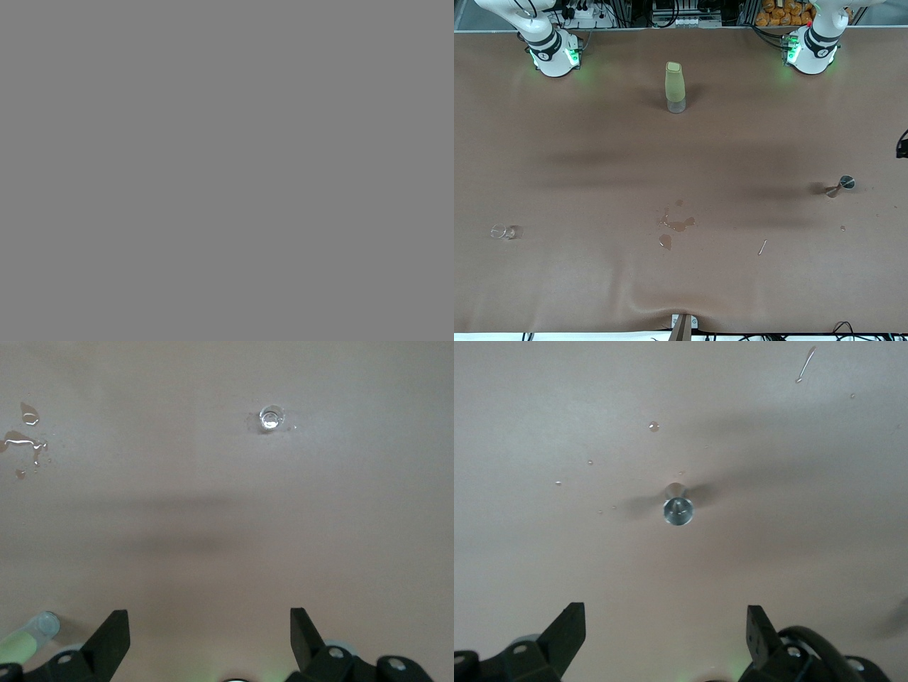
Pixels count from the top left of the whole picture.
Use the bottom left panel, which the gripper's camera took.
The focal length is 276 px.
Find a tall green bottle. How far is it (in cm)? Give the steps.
Pixel: (27, 641)
Opposite edges: (19, 628), (36, 651)
Span in the image = √((36 - 19)² + (651 - 628)²) = 29 px
Real span ≈ 7.0 cm
Distance = focal length × real span / span in the image = 276 × 7.0 / 29 = 66.6 cm
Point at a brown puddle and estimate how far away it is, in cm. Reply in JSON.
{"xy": [16, 436], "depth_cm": 63.7}
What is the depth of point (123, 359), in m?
0.586
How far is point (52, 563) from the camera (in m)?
0.693
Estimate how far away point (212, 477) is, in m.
0.619
